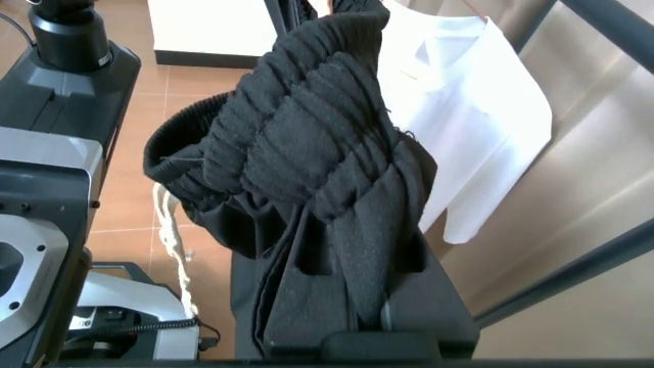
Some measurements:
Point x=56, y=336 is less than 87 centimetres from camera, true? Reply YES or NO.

YES

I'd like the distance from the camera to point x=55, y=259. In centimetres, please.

approximately 36.7 centimetres

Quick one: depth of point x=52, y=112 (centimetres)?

approximately 44.6 centimetres

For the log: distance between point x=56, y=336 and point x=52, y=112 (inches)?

approximately 11.5 inches

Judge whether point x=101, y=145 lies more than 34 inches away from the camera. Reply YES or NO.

NO

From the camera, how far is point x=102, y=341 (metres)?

approximately 0.868 metres

